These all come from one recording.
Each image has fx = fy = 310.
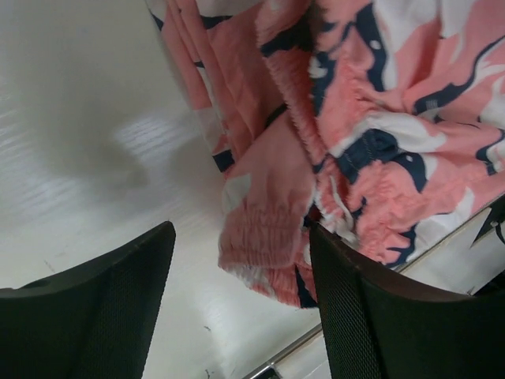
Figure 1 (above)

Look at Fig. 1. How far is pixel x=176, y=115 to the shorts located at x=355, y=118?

Approx. 85 millimeters

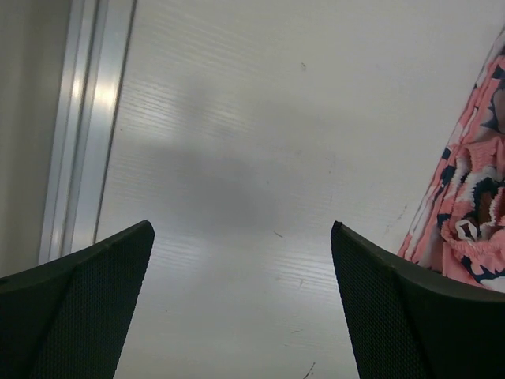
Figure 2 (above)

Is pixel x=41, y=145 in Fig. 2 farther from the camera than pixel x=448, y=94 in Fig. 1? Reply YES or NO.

YES

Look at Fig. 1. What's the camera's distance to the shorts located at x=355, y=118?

Approx. 148 millimeters

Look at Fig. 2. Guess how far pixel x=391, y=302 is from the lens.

Approx. 84 millimeters

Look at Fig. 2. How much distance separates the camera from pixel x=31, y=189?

Approx. 267 millimeters

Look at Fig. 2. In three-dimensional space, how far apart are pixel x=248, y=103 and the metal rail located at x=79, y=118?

Approx. 145 millimeters

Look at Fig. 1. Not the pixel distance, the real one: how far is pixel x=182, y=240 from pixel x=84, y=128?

Approx. 91 millimeters

